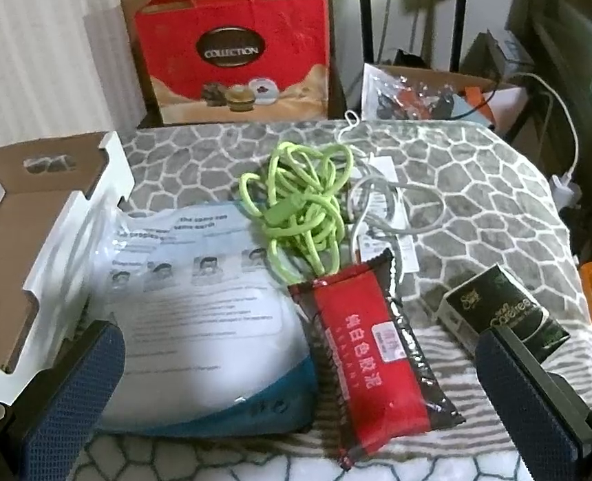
Not the pixel distance, the real one: how far is the surface at (385, 136) from the surface at (171, 346)?
Answer: Approx. 0.284 m.
Estimate depth: the surface at (301, 223).
Answer: Approx. 0.277 m.
Tell me whether the surface at (385, 136) is closer to the camera than the surface at (272, 208).
Answer: No.
Between the surface at (586, 42) and the surface at (272, 208), how far is it?
Answer: Approx. 0.852 m.
what is distance of the surface at (171, 346) to the camera
Answer: Approx. 0.249 m.
